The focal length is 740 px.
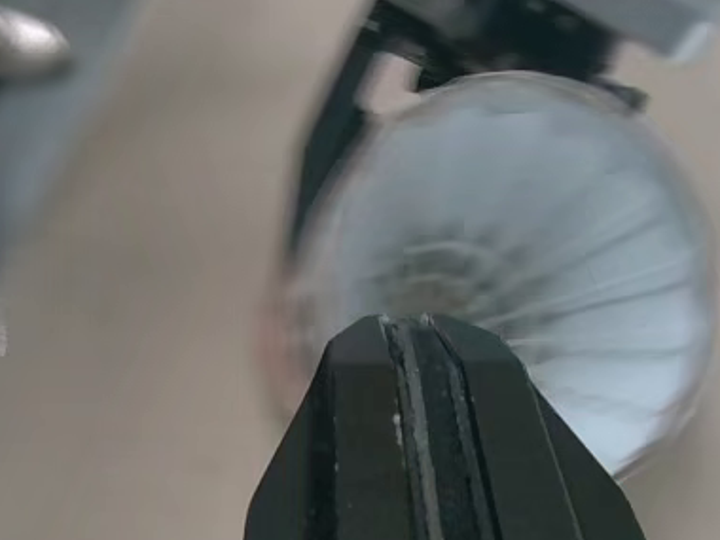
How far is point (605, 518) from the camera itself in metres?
0.064

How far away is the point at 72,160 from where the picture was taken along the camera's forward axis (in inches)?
9.85

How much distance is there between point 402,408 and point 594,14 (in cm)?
10.8

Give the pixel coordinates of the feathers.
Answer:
[533,256]

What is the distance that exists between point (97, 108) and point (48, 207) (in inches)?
1.73

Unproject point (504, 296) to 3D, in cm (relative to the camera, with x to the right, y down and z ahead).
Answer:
(3.0, 0.6, 15.5)

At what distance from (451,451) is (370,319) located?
0.025 m

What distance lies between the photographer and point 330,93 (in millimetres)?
181

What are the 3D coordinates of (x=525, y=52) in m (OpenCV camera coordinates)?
(0.039, -0.052, 0.178)

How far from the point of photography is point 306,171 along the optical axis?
7.01 inches

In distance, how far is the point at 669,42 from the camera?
14.6 cm

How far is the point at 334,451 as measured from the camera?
6.5 centimetres

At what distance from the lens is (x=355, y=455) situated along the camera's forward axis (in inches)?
2.52

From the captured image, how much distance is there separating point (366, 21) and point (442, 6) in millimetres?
19

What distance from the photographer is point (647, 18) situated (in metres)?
0.143
